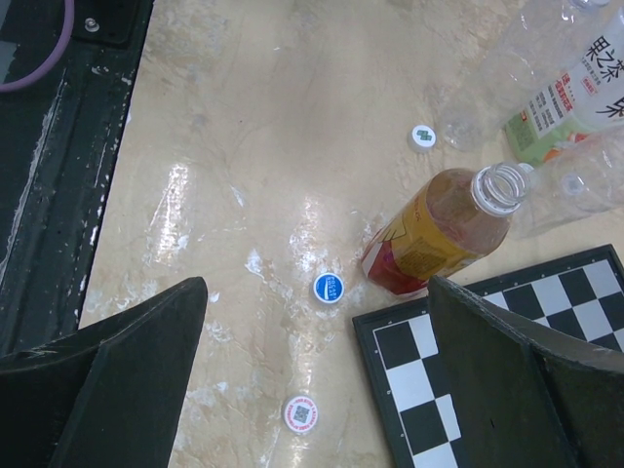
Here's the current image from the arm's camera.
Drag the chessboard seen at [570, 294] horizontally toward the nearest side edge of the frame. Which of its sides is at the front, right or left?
right

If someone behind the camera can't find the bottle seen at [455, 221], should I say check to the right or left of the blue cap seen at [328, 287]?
right

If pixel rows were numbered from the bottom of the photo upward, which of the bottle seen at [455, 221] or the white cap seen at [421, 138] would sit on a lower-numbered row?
the bottle

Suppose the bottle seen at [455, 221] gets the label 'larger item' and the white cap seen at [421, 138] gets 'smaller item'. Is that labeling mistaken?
no

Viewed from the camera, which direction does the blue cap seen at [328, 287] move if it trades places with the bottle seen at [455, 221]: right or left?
right

